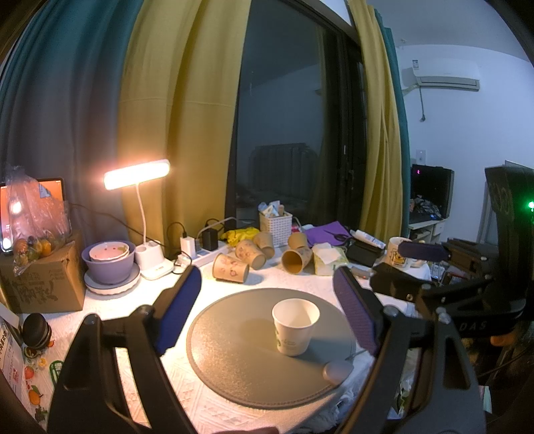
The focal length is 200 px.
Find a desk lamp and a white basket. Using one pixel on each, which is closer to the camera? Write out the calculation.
Desk lamp: pixel (151, 259), depth ~ 51.4 cm
White basket: pixel (279, 226), depth ~ 73.4 cm
Comparison: 51.4 < 73.4
Closer to the camera: desk lamp
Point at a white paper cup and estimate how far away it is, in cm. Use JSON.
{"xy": [295, 317], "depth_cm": 31.6}
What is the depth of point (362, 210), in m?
1.206
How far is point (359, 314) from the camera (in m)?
0.079
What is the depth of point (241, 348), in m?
0.296
